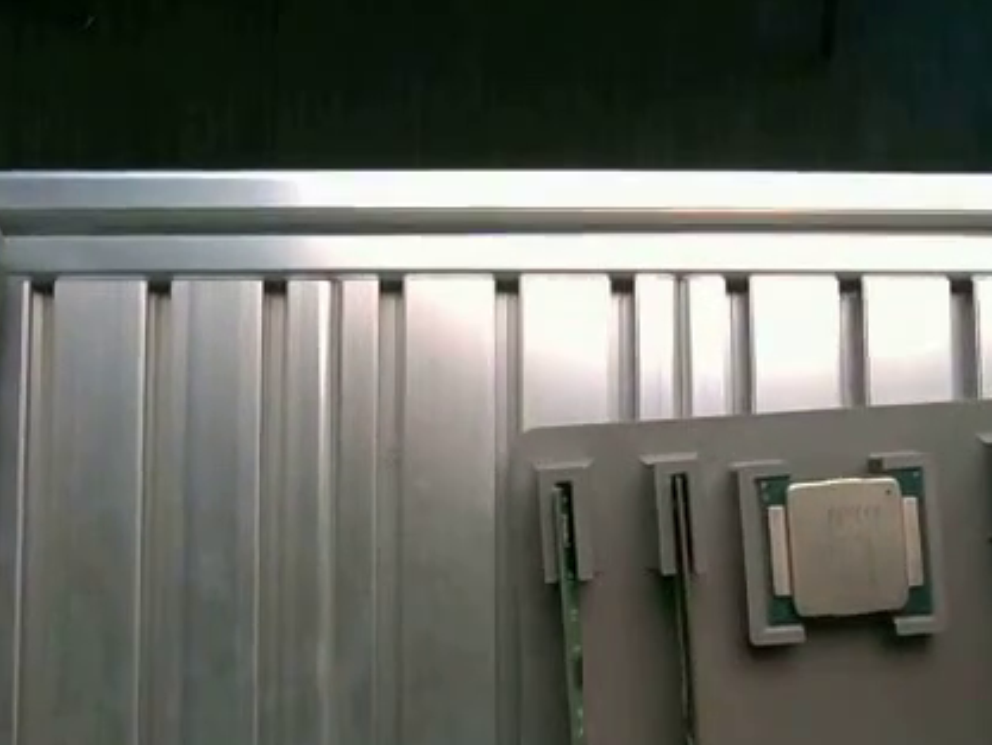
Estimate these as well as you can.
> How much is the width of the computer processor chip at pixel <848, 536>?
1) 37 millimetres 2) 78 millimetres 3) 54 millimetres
1
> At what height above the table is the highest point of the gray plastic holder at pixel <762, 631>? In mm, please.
16 millimetres
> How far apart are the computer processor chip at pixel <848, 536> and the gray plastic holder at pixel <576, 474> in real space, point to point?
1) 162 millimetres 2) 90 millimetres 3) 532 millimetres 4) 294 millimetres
2
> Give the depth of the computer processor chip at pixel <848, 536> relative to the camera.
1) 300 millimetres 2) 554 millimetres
1
